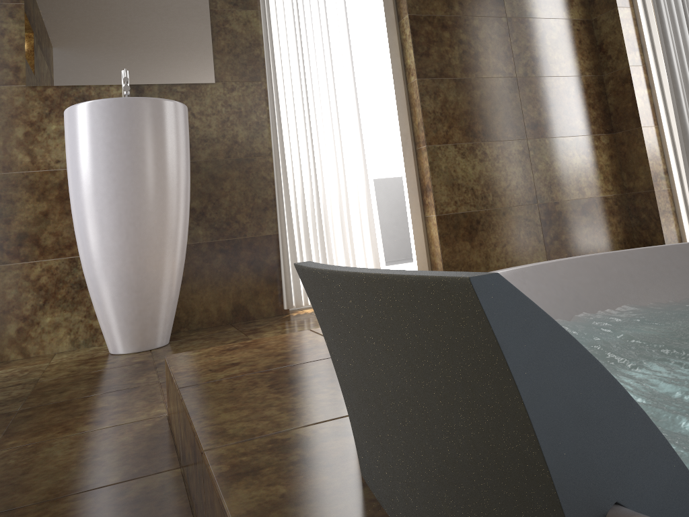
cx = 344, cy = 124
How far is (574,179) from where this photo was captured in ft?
10.8

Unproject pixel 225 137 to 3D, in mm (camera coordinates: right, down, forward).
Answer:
(-542, 59, 2641)

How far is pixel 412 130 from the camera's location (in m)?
3.12

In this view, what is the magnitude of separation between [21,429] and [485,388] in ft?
4.45

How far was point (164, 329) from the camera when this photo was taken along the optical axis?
6.95 ft

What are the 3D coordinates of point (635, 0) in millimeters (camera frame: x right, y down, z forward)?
(1716, -733, 3429)

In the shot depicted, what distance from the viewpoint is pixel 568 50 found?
346 cm

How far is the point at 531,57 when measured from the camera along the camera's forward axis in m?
3.35

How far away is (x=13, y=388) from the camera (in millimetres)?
1711

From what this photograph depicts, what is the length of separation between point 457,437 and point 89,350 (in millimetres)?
2256

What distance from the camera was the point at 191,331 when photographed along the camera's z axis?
2406 mm

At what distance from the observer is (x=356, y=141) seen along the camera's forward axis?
282 centimetres

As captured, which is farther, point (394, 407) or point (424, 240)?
point (424, 240)

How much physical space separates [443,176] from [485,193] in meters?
0.26

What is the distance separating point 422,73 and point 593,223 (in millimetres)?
1299

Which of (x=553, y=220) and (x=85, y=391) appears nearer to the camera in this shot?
(x=85, y=391)

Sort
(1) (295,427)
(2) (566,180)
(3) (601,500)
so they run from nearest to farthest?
(3) (601,500) < (1) (295,427) < (2) (566,180)

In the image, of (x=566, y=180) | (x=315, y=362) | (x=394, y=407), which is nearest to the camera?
(x=394, y=407)

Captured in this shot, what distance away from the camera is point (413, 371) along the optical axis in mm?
366

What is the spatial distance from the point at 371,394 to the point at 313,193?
2250 millimetres

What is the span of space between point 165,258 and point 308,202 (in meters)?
0.76

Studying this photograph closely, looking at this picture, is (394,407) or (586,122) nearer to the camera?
(394,407)

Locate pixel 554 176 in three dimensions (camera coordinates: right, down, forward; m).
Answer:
(1.17, 0.29, 3.24)
